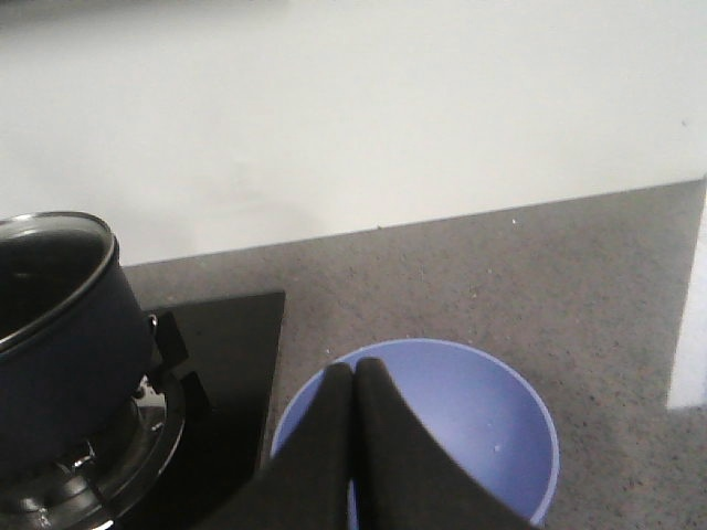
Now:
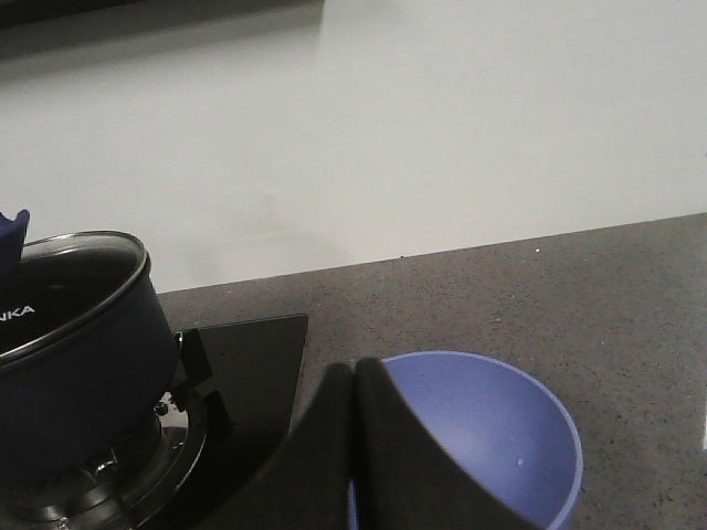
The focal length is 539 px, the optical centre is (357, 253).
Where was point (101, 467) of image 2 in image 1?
[78, 463]
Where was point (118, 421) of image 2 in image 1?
[93, 415]
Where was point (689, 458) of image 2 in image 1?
[658, 440]
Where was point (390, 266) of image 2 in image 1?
[367, 238]
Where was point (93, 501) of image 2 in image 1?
[72, 490]
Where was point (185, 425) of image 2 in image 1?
[162, 405]
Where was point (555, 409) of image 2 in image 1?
[533, 402]
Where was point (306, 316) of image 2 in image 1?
[283, 292]
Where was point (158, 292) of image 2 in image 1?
[128, 263]
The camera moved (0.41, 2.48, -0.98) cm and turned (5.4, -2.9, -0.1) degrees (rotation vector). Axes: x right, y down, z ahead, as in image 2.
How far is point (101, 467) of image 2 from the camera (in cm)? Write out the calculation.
Match in image 1: (78, 463)
Lens distortion: small
Corrected for the turn = (78, 463) rotated by (-5.4, 2.9, 0.1) degrees = (101, 517)
Shift in y = 517 − 467 = 50 px
Pixels from centre = 517 − 253 = 264 px
Depth = (focal length × move down − pixels from centre × move ahead) / shift = (539 × 2.48 − 264 × (-0.98)) / 50 = (1336.72 − (-258.72)) / 50 = 1595.44 / 50 = 31.9 cm
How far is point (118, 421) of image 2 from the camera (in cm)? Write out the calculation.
Match in image 1: (93, 415)
Lens distortion: small
Corrected for the turn = (93, 415) rotated by (-5.4, 2.9, 0.1) degrees = (118, 467)
Shift in y = 467 − 421 = 46 px
Pixels from centre = 467 − 253 = 214 px
Depth = (focal length × move down − pixels from centre × move ahead) / shift = (539 × 2.48 − 214 × (-0.98)) / 46 = (1336.72 − (-209.72)) / 46 = 1546.44 / 46 = 33.6 cm
